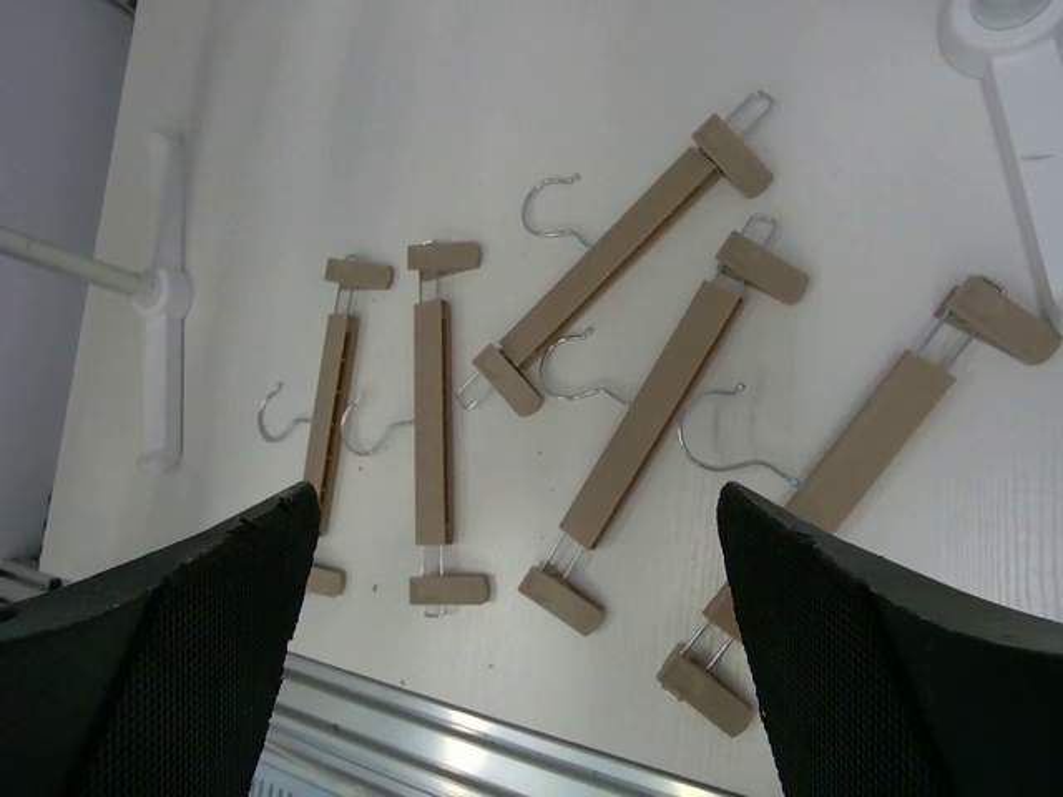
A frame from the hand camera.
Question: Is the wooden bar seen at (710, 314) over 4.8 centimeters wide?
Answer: no

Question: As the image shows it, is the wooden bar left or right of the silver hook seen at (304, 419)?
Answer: right

